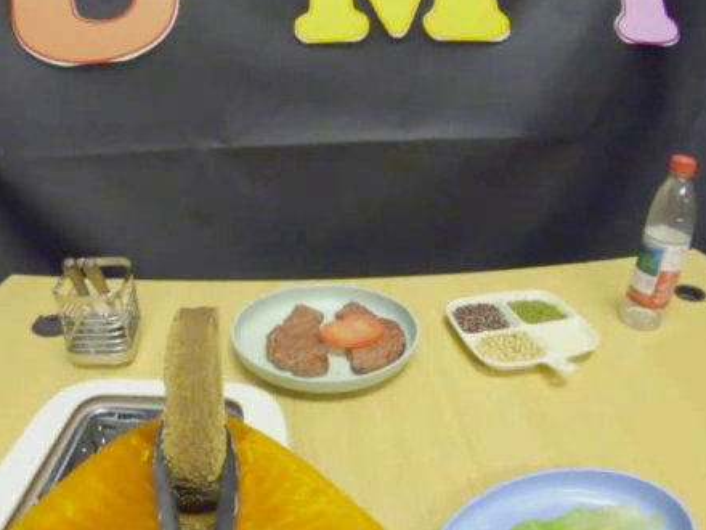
How far into the scene is the white toaster @ <44, 444>, counting from the camera, in cm? -> Seen from the camera, the white toaster @ <44, 444> lies at a depth of 16.5 cm.
Say the depth of the grey plate @ <249, 338>. Answer in cm. -> From the lens, the grey plate @ <249, 338> is about 55.0 cm away.
camera to point <451, 222> longer than camera to point <193, 103>? Reply YES or NO. -> YES
Does point <472, 84> lie farther from the camera than point <73, 84>? Reply YES or NO. -> YES
Let me know the depth of point <81, 203>. Answer in cm. -> Point <81, 203> is at a depth of 71.9 cm.
Tell me the distance from the viewpoint to point <24, 151>. Answer in cm. -> Point <24, 151> appears at a camera distance of 65.9 cm.
Tell me the distance from the viewpoint to point <223, 355>. Answer in cm. -> The distance from the camera to point <223, 355> comes out to 53.6 cm.
The white toaster @ <44, 444> and the grey plate @ <249, 338>: distance, in cm? -> The vector from the white toaster @ <44, 444> to the grey plate @ <249, 338> has a length of 38.5 cm.
